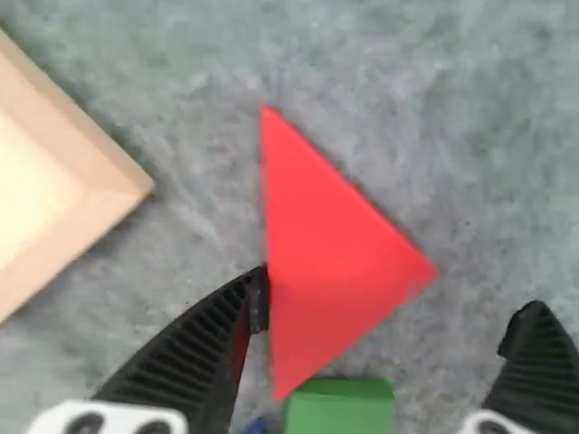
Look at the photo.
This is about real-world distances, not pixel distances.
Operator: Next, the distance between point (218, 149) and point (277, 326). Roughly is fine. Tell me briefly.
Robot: Roughly 6 centimeters in a straight line.
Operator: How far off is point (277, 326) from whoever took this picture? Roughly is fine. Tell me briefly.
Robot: I'd estimate 12 centimeters.
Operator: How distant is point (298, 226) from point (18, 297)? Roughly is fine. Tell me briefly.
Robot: I get 8 centimeters.
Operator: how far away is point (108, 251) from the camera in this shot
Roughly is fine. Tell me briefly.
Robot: That's 12 centimeters.
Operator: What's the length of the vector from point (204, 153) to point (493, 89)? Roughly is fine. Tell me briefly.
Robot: 8 centimeters or so.
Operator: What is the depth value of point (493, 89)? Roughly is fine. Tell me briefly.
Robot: I'd say 11 centimeters.
